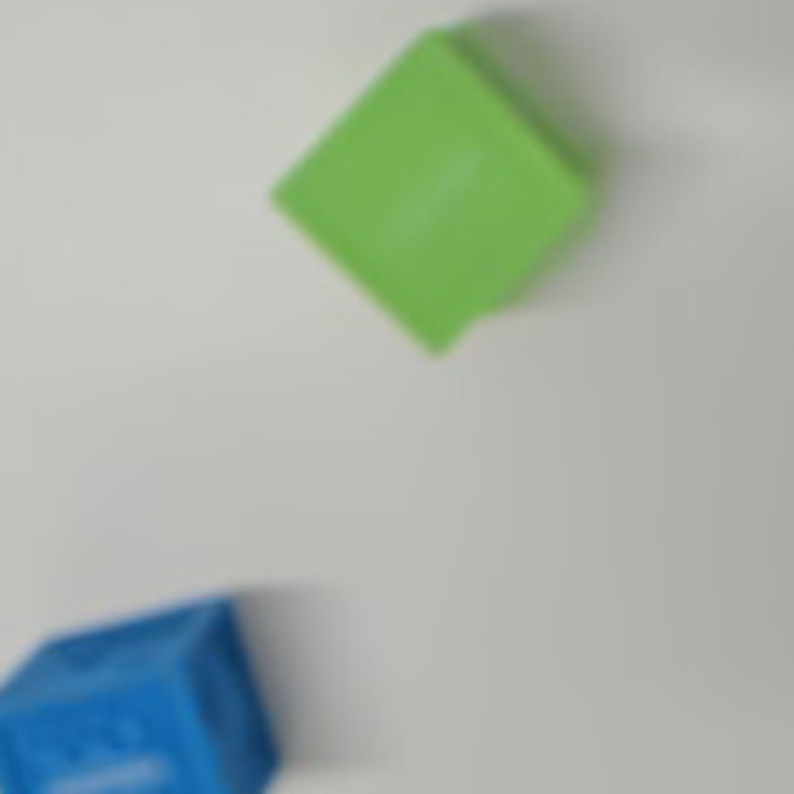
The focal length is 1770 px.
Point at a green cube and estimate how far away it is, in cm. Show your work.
Position in the image: (435, 183)
Opposite edges: (360, 97), (538, 276)
Apparent size = sqrt((538 - 360)^2 + (276 - 97)^2) = 252 px
Real size: about 5.7 cm
Depth = focal length * real size / apparent size = 1770 * 5.7 / 252 = 40.0 cm
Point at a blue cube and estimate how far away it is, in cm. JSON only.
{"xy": [131, 746], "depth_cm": 44.0}
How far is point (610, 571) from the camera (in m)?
0.481
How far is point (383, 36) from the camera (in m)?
0.452
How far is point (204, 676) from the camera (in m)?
0.454
